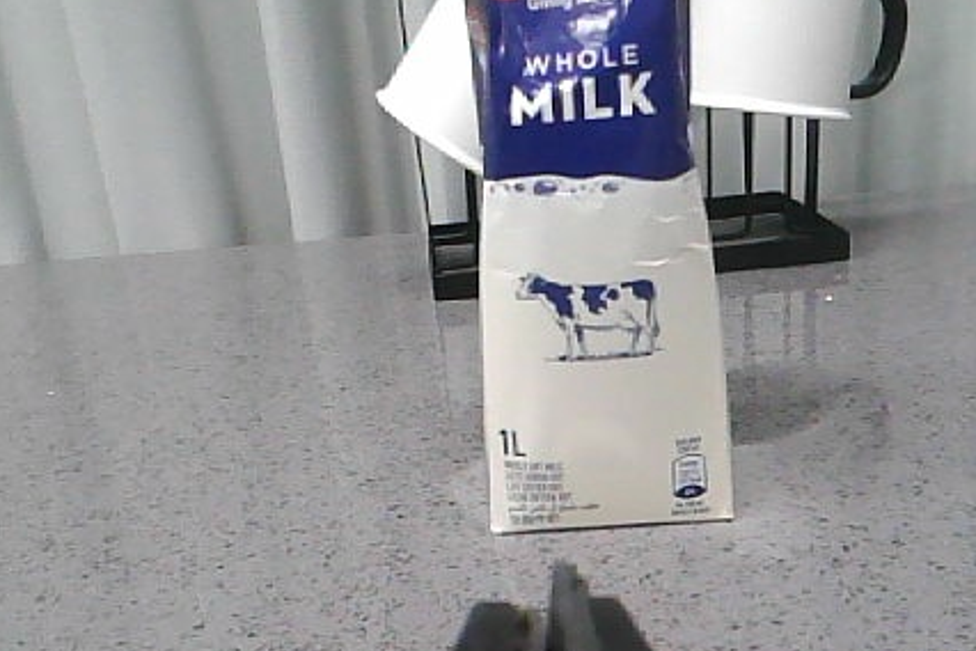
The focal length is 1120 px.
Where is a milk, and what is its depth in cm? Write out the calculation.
Position in the image: (599, 237)
Edges: (481, 225), (705, 210)
Size in the image = √((705 − 481)² + (225 − 210)²) = 225 px
Real size ≈ 6.0 cm
Distance = focal length × real size ÷ size in the image = 1120 × 6.0 ÷ 225 = 29.9 cm
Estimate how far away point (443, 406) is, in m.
0.455
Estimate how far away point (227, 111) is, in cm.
74.7
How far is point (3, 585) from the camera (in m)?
0.343
